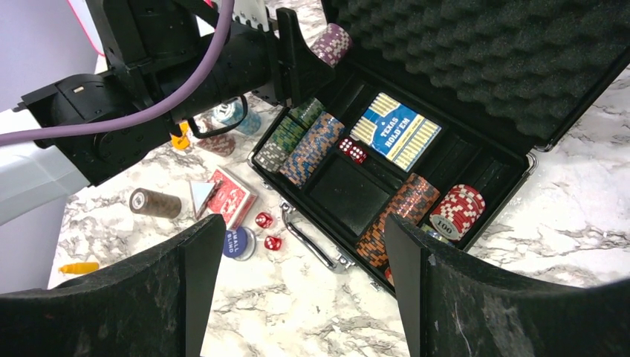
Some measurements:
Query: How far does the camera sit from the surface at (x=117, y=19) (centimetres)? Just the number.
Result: 22.2
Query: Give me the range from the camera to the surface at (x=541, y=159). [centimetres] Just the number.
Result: 35.1
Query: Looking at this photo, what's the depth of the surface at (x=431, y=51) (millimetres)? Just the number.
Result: 335
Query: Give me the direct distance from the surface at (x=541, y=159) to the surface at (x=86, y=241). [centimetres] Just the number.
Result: 75.7
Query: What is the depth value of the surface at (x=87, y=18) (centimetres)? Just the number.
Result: 63.0
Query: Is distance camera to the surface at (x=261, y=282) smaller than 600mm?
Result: yes
